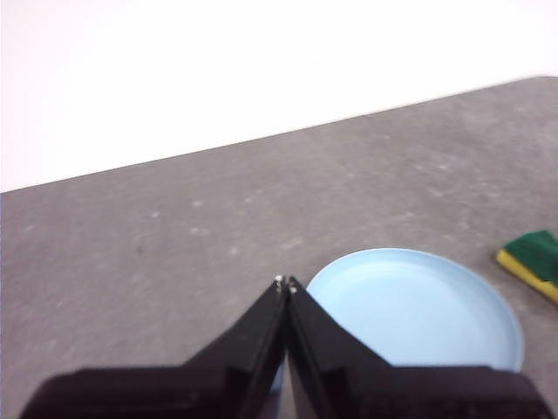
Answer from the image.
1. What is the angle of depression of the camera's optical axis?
34 degrees
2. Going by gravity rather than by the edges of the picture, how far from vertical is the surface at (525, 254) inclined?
50 degrees
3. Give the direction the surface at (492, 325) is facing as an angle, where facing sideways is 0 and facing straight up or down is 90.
82 degrees
